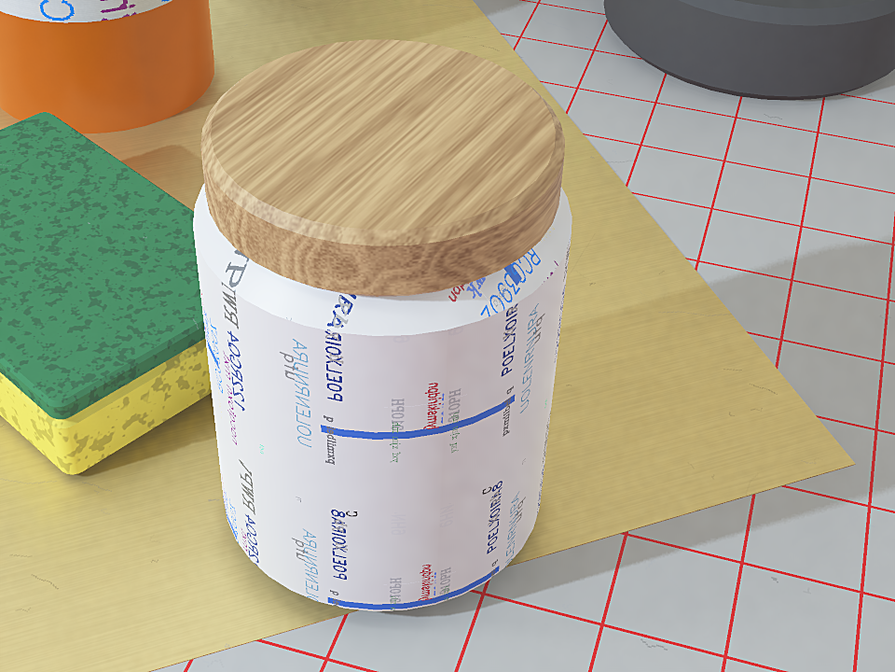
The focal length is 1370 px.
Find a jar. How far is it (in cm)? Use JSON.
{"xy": [382, 315], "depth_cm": 24.6}
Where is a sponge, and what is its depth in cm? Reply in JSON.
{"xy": [92, 297], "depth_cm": 34.4}
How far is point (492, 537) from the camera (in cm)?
29.7
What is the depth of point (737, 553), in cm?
32.3
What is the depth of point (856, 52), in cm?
46.4
